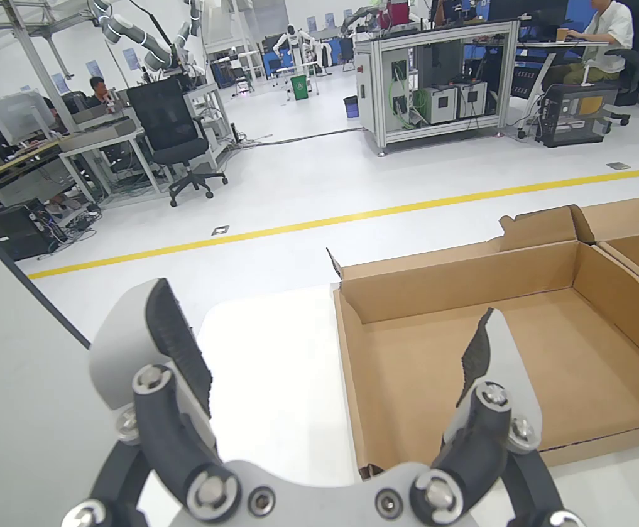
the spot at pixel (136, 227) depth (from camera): 106 in
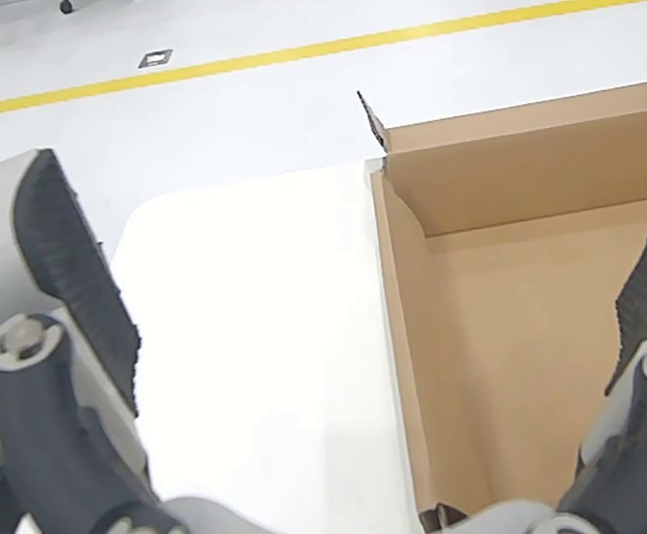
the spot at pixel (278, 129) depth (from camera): 68 in
